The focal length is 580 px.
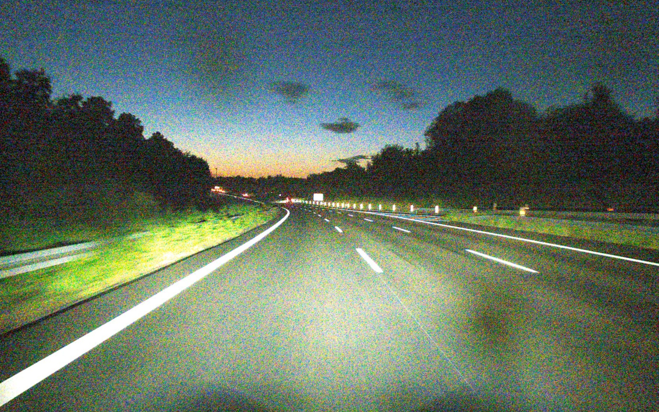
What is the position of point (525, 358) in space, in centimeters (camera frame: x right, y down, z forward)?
(197, 145, 578)

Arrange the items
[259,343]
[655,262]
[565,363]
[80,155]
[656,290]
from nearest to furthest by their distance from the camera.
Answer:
[565,363]
[259,343]
[656,290]
[655,262]
[80,155]

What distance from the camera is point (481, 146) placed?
67.8m

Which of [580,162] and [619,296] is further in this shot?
[580,162]

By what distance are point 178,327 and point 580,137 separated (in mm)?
51042

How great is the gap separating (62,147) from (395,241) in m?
59.0

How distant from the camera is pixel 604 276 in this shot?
12.5 m

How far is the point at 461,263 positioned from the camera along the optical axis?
14975mm

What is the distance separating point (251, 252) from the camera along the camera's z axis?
17923 millimetres

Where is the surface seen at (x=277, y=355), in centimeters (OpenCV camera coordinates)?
(-52, 144, 588)

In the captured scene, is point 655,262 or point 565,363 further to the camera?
point 655,262

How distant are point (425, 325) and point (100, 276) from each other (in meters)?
6.77

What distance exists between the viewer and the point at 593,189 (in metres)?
50.8

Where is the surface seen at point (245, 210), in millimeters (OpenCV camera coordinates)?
(-6508, 330, 45278)

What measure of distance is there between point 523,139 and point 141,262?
56.5 metres

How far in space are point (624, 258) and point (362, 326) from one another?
12157 millimetres

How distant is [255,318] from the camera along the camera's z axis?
767 cm

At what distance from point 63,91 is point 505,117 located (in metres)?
58.0

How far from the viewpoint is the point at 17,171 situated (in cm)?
5761

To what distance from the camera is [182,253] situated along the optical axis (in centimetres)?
1636

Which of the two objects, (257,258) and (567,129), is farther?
(567,129)

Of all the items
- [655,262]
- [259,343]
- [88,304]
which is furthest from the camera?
[655,262]

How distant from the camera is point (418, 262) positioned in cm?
1516
